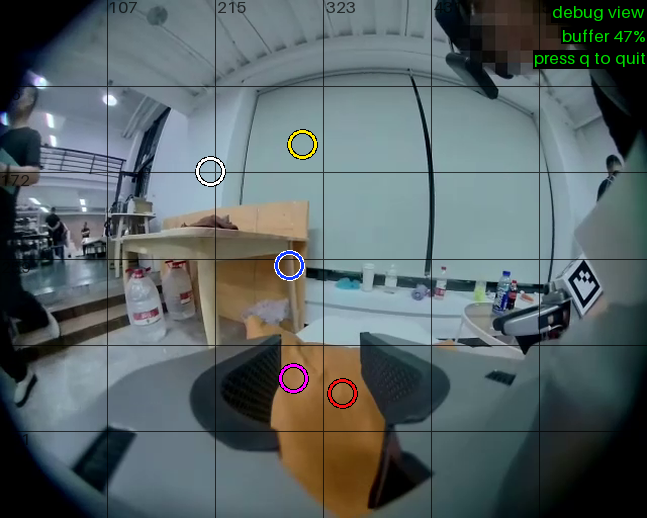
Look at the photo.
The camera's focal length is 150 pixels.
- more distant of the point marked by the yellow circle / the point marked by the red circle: the point marked by the yellow circle
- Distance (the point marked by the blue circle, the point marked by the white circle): 1.341 m
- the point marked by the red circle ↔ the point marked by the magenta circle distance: 0.063 m
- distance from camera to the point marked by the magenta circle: 0.155 m
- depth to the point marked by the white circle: 1.218 m
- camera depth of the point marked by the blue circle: 0.937 m
